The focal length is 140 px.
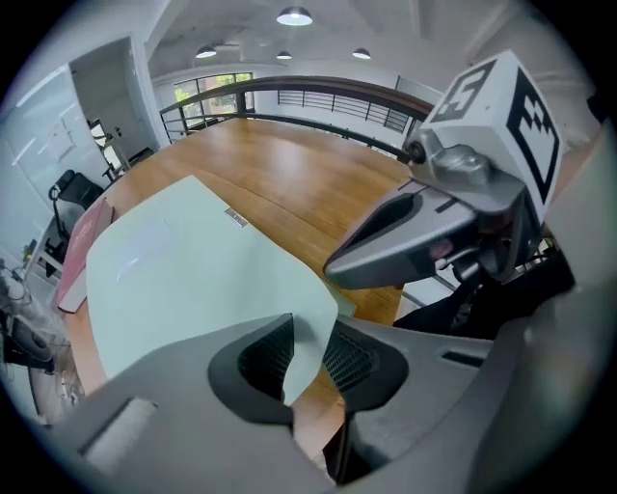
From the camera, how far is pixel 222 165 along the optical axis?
334 millimetres

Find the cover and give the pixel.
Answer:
[194, 281]

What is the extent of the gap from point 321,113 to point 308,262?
6.955m

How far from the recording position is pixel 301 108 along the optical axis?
4857 mm

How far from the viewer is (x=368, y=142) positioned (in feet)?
1.814

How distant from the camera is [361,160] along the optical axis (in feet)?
1.304

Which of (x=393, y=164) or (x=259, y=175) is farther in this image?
(x=393, y=164)

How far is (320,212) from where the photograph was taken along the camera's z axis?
0.257 m

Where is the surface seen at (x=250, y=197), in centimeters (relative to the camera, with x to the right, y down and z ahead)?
(-10.8, -9.2, 26.8)

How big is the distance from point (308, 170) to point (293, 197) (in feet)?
0.371

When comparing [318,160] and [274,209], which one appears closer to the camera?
[274,209]

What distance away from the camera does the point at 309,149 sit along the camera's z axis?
1.345ft

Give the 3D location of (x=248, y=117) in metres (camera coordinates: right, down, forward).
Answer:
(-0.393, -0.874, 0.772)

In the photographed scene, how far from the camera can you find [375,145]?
54.5 centimetres

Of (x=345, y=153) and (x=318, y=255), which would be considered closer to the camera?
(x=318, y=255)

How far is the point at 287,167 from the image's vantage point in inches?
13.25

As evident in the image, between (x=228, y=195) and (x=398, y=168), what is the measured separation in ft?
1.684

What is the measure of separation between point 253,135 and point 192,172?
28.6cm
